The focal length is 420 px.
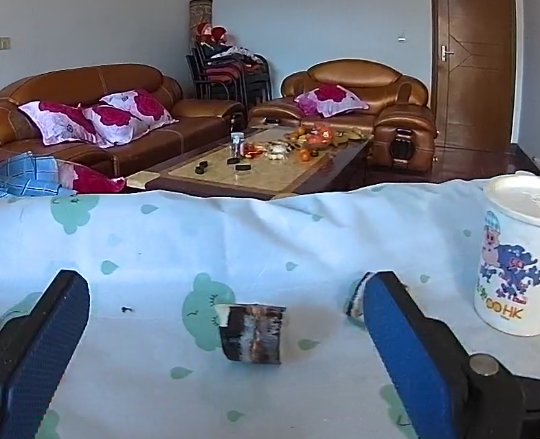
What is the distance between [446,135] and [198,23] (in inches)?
115.42

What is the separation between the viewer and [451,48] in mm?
3680

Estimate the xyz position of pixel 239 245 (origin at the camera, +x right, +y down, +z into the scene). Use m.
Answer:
(-0.024, 0.021, 0.333)

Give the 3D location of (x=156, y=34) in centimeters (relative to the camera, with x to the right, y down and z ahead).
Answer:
(-109.5, -179.4, 373.8)

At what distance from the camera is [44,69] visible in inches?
103.30

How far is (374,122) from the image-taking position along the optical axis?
125.53 inches

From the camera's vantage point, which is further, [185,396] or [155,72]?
[155,72]

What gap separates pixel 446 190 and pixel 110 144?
2.328 meters

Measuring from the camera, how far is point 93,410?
0.685 ft

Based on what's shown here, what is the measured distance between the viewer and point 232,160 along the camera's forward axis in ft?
6.197

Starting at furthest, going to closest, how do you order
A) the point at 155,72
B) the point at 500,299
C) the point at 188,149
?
the point at 155,72 > the point at 188,149 > the point at 500,299

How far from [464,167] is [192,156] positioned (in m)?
2.617

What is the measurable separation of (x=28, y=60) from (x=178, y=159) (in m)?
1.623

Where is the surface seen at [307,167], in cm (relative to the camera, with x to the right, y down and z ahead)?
(16.2, -22.2, 180.6)

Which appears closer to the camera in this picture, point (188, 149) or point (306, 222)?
point (306, 222)

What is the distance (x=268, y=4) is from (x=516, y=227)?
4.417m

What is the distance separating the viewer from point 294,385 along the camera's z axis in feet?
0.794

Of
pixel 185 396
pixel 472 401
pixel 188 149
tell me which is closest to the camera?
pixel 472 401

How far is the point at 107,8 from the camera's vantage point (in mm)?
3093

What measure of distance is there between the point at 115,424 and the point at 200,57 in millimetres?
4151

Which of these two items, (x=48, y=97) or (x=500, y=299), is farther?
(x=48, y=97)

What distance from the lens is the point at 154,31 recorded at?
3707 mm

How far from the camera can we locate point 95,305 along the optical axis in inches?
11.80
